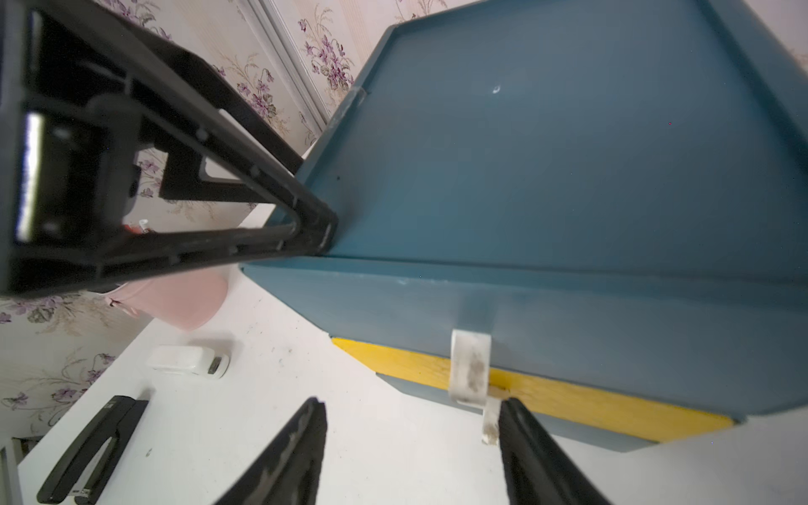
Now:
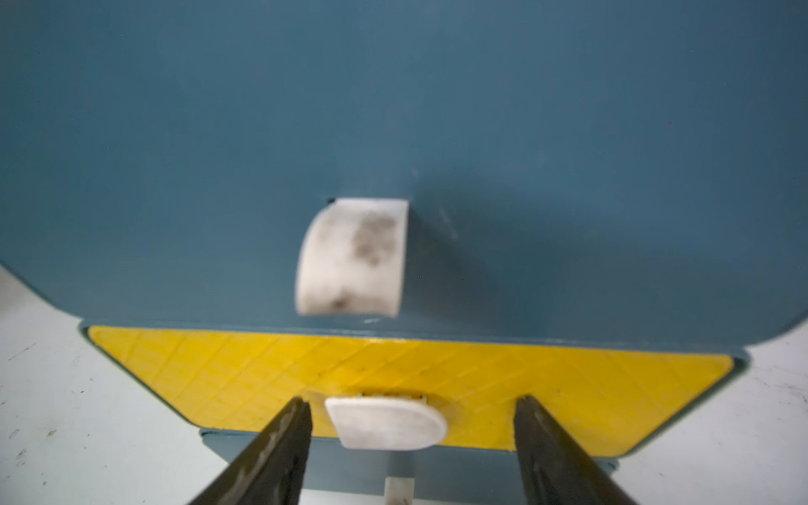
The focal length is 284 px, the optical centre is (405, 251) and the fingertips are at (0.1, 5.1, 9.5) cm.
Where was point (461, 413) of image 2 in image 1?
[529, 398]
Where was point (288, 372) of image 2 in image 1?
[424, 365]
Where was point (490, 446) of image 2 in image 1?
[549, 413]
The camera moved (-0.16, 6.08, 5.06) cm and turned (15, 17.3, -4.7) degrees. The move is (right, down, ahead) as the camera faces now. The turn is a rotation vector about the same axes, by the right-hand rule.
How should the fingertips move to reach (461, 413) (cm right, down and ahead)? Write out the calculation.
In image 1: (529, 398)
Lens distortion: small, but non-square pixels can throw off triangulation
Estimated depth: about 9.7 cm
Right of the camera: about 1.9 cm
Down from the camera: about 5.2 cm
From the fingertips = (right, down, depth) - fingertips = (1.9, 5.2, 9.7) - (0.1, 5.1, 9.5) = (1.8, 0.1, 0.2) cm
Between the fingers? yes
